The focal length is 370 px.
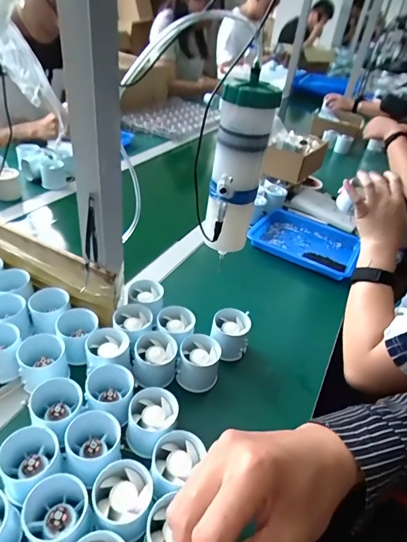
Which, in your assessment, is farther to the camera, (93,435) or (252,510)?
(93,435)

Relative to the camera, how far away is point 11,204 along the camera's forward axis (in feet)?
2.729

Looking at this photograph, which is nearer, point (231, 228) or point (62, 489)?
point (62, 489)

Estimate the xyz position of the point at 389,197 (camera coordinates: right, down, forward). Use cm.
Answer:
(29.4, -11.6, 57.9)

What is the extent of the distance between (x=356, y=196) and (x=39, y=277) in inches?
19.66

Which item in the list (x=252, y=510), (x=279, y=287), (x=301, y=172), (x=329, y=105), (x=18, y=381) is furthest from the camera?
(x=329, y=105)

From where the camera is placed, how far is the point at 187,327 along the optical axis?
0.502 meters

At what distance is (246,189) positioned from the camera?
1.319ft

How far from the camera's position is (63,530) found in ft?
1.029

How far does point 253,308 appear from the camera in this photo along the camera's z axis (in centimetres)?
73.6

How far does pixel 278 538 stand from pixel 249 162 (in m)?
0.321

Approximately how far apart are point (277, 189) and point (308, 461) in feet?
2.430

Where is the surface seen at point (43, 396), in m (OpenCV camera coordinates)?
(-0.178, 0.139, 0.406)

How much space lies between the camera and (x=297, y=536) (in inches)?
8.66

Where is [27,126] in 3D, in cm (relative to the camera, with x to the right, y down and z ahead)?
(-51.1, -42.1, 106.3)

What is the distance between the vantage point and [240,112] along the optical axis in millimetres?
358

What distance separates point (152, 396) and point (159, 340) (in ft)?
0.274

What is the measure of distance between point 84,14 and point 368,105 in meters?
1.968

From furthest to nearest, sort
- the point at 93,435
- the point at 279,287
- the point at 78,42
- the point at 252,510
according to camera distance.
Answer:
1. the point at 279,287
2. the point at 93,435
3. the point at 78,42
4. the point at 252,510

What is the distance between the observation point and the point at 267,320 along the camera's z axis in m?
0.731

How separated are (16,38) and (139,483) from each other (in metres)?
0.522

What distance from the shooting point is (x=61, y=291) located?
0.516 m

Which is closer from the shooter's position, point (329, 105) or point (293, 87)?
point (329, 105)
